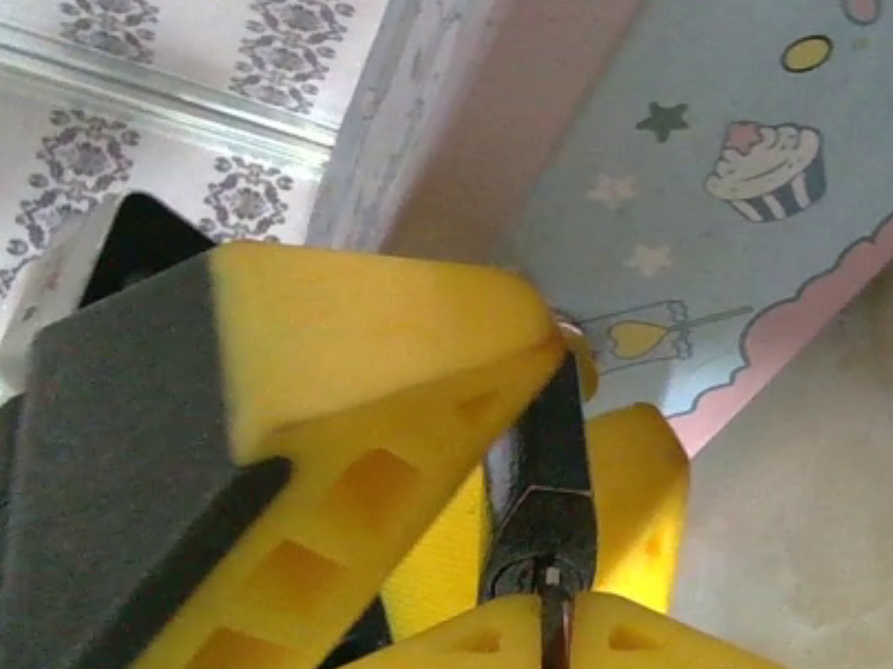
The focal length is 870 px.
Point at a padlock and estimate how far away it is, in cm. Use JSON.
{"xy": [544, 449], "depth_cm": 10.2}
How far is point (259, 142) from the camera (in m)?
0.78
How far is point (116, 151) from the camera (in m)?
0.74
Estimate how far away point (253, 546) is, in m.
0.08
